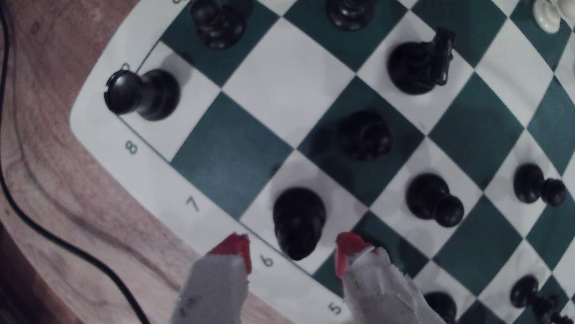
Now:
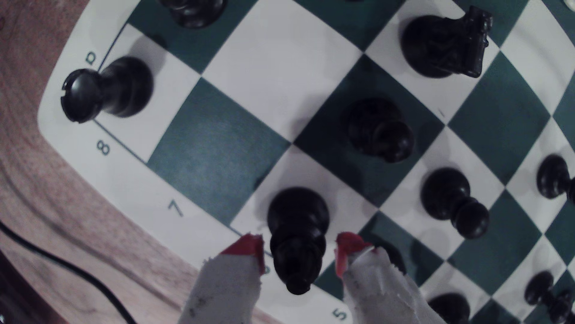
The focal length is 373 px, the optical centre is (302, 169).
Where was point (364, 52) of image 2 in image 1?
[356, 74]
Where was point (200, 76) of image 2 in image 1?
[221, 89]
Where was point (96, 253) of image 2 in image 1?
[114, 244]
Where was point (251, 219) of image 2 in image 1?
[259, 215]
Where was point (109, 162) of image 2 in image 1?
[136, 160]
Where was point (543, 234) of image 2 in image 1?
[523, 238]
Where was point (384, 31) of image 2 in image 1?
[373, 56]
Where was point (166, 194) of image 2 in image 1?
[185, 191]
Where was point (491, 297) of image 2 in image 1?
[477, 298]
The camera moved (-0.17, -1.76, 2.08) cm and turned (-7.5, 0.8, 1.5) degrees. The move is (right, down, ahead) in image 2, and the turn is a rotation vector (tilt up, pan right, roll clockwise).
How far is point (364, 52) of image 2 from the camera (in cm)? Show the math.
Same point in image 1: (356, 74)
Lens distortion: too large to triangulate
Estimated depth ≈ 11.0 cm
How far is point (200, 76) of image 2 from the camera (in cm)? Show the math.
Same point in image 1: (221, 89)
Lens distortion: too large to triangulate
Estimated depth ≈ 11.1 cm
